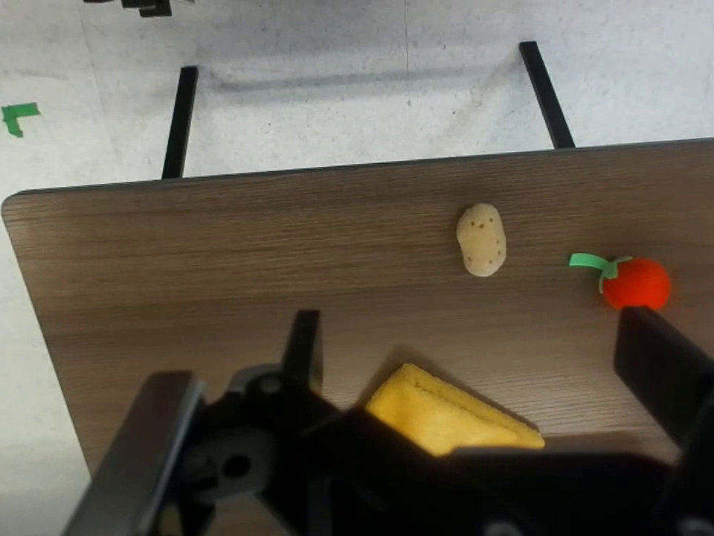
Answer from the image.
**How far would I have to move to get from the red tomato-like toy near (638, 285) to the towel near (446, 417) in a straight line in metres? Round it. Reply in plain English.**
0.21 m or so.

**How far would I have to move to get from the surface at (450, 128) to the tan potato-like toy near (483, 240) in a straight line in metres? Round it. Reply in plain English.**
0.75 m or so.

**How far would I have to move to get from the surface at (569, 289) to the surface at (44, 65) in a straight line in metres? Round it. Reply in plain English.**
1.09 m or so.

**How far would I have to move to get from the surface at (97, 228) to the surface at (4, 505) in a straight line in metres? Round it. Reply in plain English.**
1.50 m or so.

